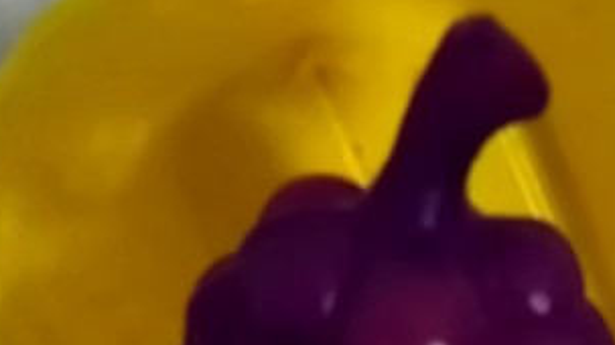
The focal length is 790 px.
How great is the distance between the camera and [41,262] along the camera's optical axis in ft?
0.710

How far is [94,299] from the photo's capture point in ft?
0.771

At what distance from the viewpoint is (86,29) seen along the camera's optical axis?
190mm

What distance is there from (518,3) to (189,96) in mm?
116

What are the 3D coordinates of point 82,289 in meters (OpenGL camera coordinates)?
(-0.069, -0.034, -0.231)

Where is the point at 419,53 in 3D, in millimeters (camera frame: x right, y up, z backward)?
(38, 42, -270)

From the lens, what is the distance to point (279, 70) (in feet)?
0.912

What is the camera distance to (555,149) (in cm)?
26.1

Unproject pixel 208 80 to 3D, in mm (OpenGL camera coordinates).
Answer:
(-35, 33, -274)

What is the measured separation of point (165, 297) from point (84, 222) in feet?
0.147

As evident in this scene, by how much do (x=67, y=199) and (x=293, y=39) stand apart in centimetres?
9.7

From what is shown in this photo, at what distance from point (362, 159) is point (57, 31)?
0.129 meters

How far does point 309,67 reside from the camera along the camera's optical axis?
0.908ft

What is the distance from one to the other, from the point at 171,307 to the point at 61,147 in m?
0.075

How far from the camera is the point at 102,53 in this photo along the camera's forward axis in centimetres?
20.7

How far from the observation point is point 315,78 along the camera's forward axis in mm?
277

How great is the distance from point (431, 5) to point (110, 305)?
147 mm

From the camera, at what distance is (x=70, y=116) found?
217 millimetres
